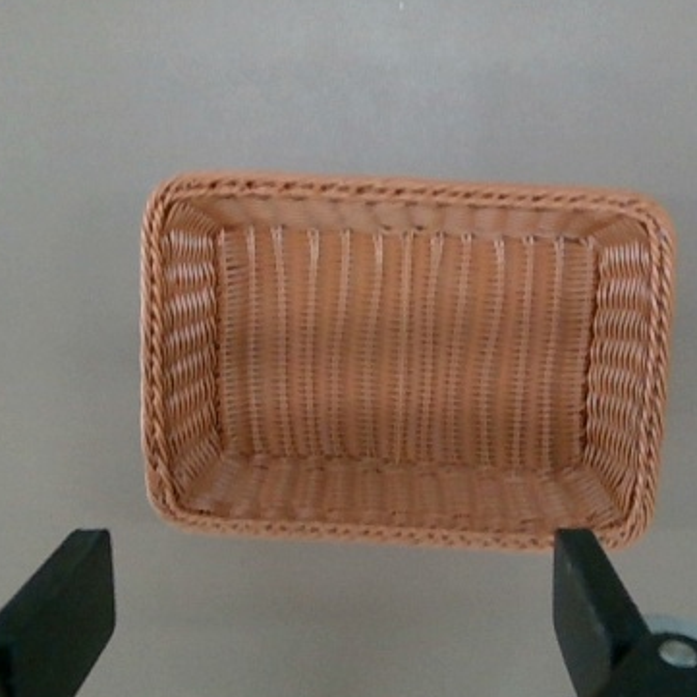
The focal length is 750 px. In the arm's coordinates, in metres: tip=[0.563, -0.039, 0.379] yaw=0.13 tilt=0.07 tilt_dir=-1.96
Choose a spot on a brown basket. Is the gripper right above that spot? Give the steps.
Brown basket: pixel (396, 526)
Spot straight below the gripper: (386, 273)
Gap right in the image ≈ 0.006 m
Gap up in the image ≈ -0.163 m
Image right, in the arm's axes = (cos(yaw), sin(yaw)) = (cos(0.13), sin(0.13)) = (0.992, 0.130)
Image up, in the arm's axes = (-sin(yaw), cos(yaw)) = (-0.130, 0.992)
Move = gap right · image right + gap up · image up = 0.006 · (0.992, 0.130) + (-0.163) · (-0.130, 0.992) = (0.027, -0.161) m
Target = tip + move = (0.563, -0.039) + (0.027, -0.161) = (0.590, -0.200) m
Distance to move = √(0.027² + (-0.161)²) = 0.163 m
Lined up (within 0.02 m)? 0.163 ≥ 0.02, so no
